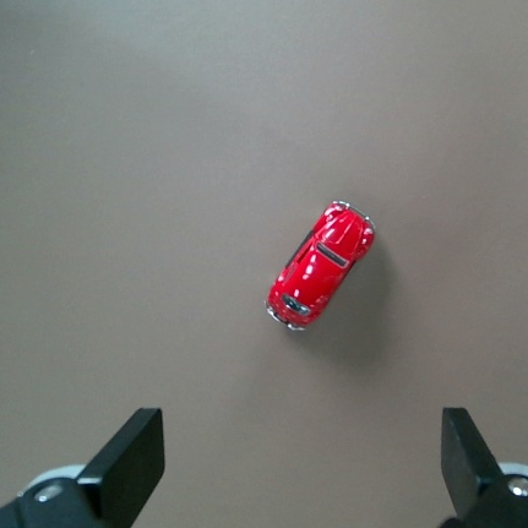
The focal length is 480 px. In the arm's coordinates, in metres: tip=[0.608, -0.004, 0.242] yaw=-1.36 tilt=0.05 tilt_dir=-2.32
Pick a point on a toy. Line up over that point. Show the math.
Toy: pixel (320, 262)
Spot straight below the gripper: (312, 286)
Error right in the image ≈ 0.006 m
Error up in the image ≈ 0.018 m
Image right, in the arm's axes = (cos(yaw), sin(yaw)) = (cos(-1.36), sin(-1.36)) = (0.209, -0.978)
Image up, in the arm's axes = (-sin(yaw), cos(yaw)) = (0.978, 0.209)
Move = error right × image right + error up × image up = 0.006 × (0.209, -0.978) + 0.018 × (0.978, 0.209) = (0.019, -0.002) m
Goal = tip + move = (0.608, -0.004) + (0.019, -0.002) = (0.627, -0.006) m
Distance to move = √(0.019² + (-0.002)²) = 0.019 m
Lined up before moving (within 0.02 m)? 0.019 < 0.02, so yes
